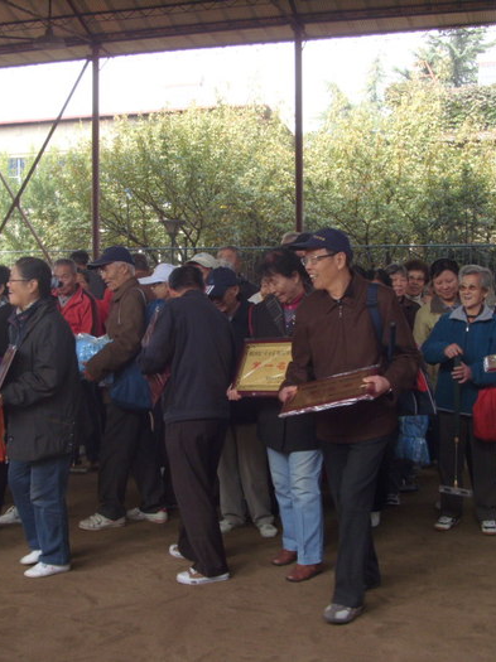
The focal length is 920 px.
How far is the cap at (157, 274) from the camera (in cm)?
545.0
